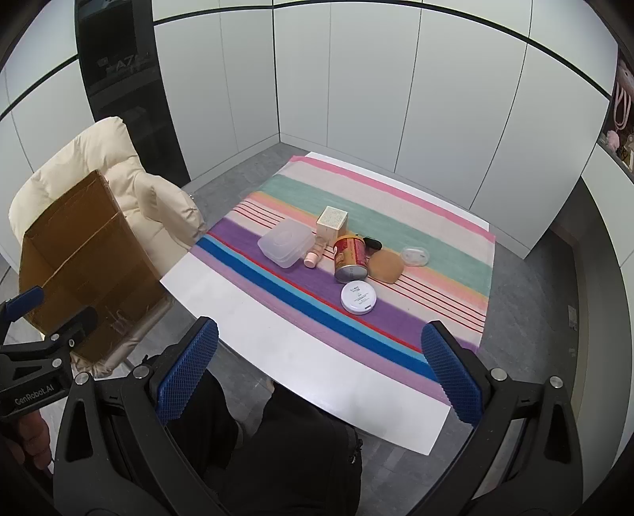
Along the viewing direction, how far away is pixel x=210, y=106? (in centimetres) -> I'd estimate 109.1 cm.
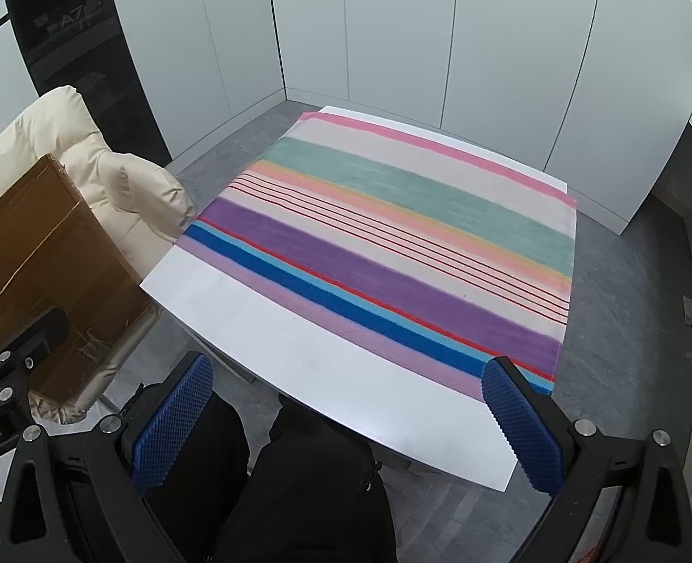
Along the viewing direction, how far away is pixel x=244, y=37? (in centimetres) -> I'd estimate 113.1 cm.
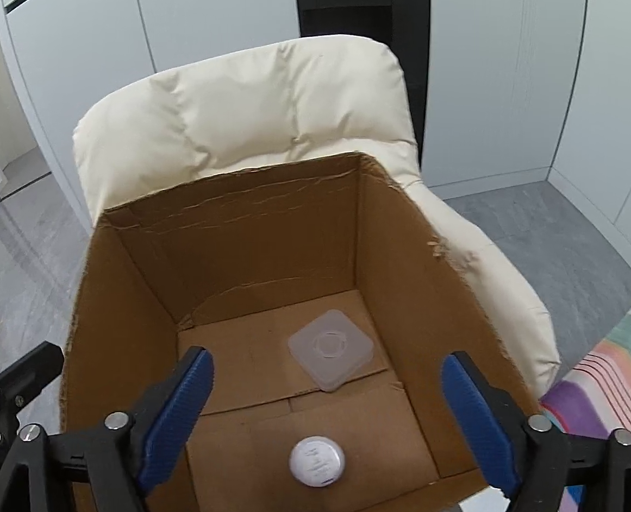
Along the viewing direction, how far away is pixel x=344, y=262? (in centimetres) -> I'd estimate 43.2 cm.
